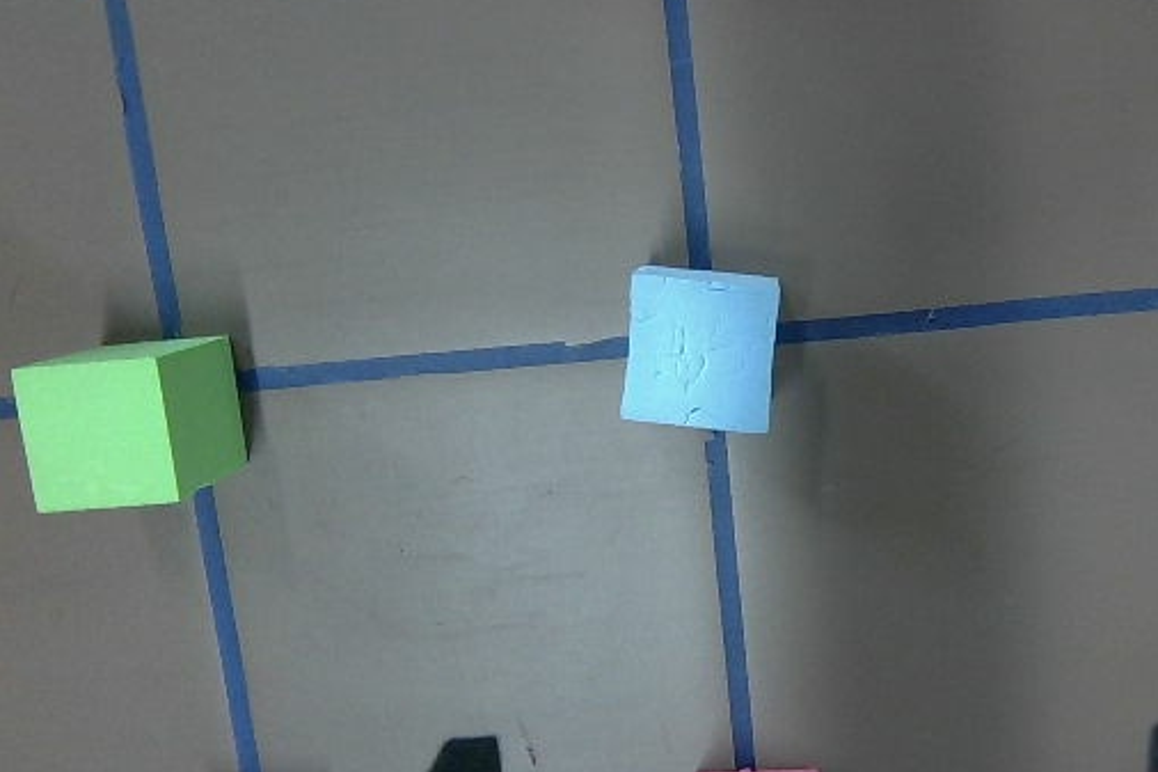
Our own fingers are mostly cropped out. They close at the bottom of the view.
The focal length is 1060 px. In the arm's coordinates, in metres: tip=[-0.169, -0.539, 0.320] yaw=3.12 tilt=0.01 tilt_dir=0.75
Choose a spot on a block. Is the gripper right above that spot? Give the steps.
Block: at (131, 424)
Going straight down, the gripper lands at: (774, 414)
Error right in the image ~ -0.255 m
Error up in the image ~ 0.010 m
Image right, in the arm's axes = (cos(yaw), sin(yaw)) = (cos(3.12), sin(3.12)) = (-1.000, 0.022)
Image up, in the arm's axes = (-sin(yaw), cos(yaw)) = (-0.022, -1.000)
Move = error right * image right + error up * image up = -0.255 * (-1.000, 0.022) + 0.010 * (-0.022, -1.000) = (0.255, -0.016) m
New position = tip + move = (-0.169, -0.539) + (0.255, -0.016) = (0.086, -0.555) m
Distance to move = sqrt(0.255**2 + (-0.016)**2) = 0.256 m
Lined up (within 0.02 m)? 0.256 >= 0.02, so no
